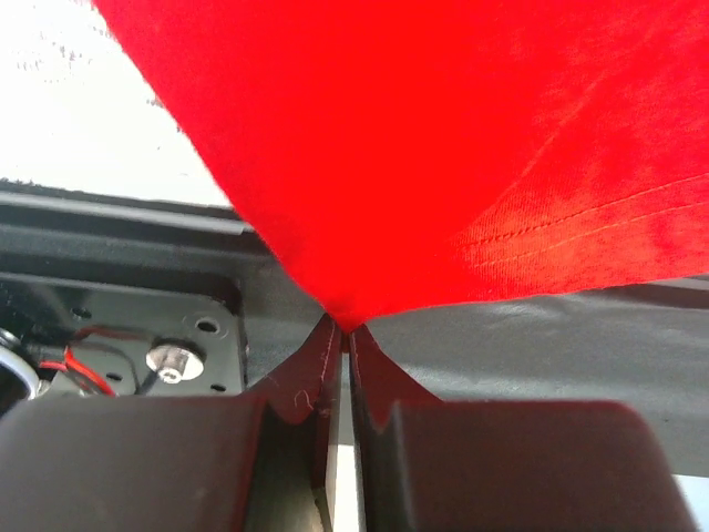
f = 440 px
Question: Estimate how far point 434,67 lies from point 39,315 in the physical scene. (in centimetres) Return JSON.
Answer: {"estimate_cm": 14.2}

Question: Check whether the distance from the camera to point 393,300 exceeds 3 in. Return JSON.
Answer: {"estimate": true}

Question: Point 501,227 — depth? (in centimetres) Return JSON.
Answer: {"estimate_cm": 11.0}

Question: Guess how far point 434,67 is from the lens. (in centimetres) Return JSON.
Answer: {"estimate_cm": 8.1}

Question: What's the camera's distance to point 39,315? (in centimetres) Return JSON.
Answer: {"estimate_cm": 14.1}

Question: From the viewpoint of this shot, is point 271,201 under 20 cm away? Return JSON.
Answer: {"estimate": true}

